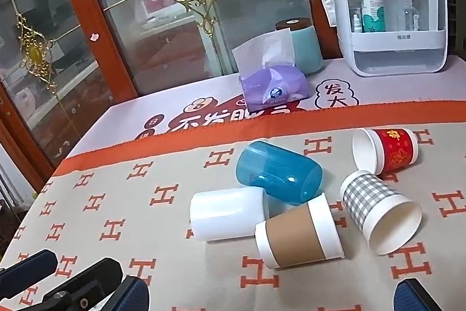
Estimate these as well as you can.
[request] Does the purple tissue pack fall short of being as close to the camera as the white cup at (229, 213)? Answer in JSON.
[reply] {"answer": "yes"}
[request] Switching sharp focus from the brown paper cup at (302, 235) to the purple tissue pack, should the focus distance move nearer or farther? Answer in JSON.
[reply] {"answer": "farther"}
[request] With x growing to the right, is centre_x minus the white storage box at (393, 51)'s x less than zero? Answer in JSON.
[reply] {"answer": "yes"}
[request] If the items were numbered upward starting from the bottom of the picture, which of the purple tissue pack or the brown paper cup at (302, 235) gets the smaller number? Answer in JSON.
[reply] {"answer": "the brown paper cup"}
[request] Sorting the purple tissue pack and the white cup at (229, 213) by pixel row counted from the top, smallest first, which ends up first in the list: the white cup at (229, 213) or the purple tissue pack? Answer in JSON.
[reply] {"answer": "the purple tissue pack"}
